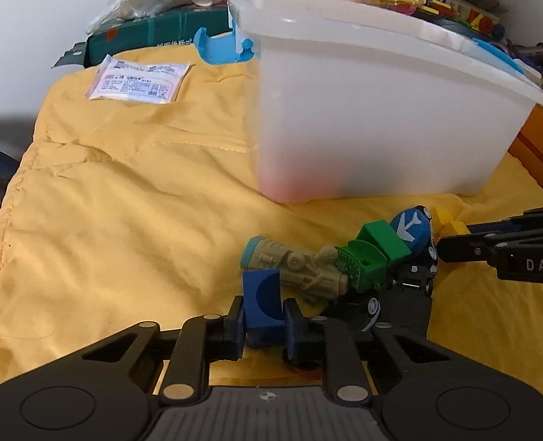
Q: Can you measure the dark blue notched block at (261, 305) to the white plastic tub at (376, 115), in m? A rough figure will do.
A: around 0.13 metres
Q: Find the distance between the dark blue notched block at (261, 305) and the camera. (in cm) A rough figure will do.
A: around 13 centimetres
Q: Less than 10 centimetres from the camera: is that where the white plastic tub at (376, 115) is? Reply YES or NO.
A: NO
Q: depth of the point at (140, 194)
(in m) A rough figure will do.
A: around 0.20 metres
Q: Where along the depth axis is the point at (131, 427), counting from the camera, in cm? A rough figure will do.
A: around 4 centimetres
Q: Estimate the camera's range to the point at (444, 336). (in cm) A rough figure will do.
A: around 16 centimetres
